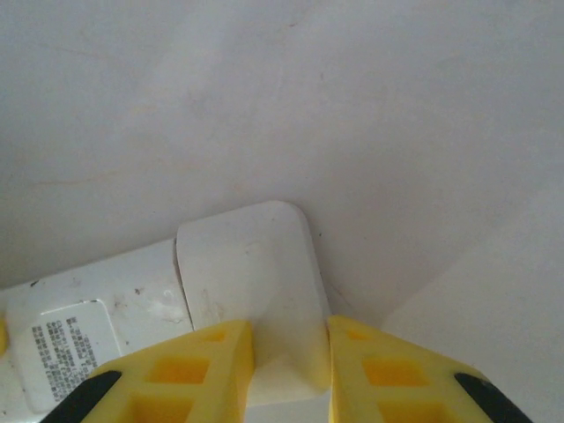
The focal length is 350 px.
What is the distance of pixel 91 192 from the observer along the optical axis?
110mm

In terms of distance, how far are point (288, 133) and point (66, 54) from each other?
0.075 meters

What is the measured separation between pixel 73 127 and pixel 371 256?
9.9cm

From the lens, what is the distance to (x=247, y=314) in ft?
0.293

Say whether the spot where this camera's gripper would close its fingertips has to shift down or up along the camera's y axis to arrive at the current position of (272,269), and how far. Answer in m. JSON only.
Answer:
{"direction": "up", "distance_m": 0.019}

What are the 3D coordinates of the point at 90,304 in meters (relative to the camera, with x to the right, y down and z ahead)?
(-0.052, 0.025, 0.094)

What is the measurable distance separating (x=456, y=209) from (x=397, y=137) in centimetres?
2.4

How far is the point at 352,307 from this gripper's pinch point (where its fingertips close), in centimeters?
2.0

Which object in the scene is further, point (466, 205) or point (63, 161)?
point (63, 161)

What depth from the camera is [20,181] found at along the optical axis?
11.6 centimetres

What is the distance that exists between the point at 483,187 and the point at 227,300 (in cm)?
7.0

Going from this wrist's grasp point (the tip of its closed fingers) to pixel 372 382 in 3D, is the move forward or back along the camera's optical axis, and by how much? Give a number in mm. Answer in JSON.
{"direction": "back", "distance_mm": 25}

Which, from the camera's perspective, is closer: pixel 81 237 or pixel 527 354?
pixel 527 354

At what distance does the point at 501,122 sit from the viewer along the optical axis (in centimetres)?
8.3

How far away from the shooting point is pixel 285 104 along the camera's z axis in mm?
94

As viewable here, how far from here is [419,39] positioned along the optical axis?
0.085m

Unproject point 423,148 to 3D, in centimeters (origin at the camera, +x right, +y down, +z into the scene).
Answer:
(3.6, -1.6, 8.7)

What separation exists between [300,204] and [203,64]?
0.048m

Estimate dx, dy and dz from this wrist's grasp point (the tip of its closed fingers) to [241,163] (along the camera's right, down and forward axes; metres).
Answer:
(-0.012, -0.047, 0.004)

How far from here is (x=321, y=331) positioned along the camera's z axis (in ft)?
0.289

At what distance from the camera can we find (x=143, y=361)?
67mm

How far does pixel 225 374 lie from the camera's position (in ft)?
0.210

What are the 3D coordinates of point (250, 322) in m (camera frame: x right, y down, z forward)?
(-0.008, 0.029, 0.089)

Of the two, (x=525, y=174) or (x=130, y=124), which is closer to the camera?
(x=525, y=174)

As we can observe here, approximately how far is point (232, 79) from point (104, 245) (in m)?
0.066
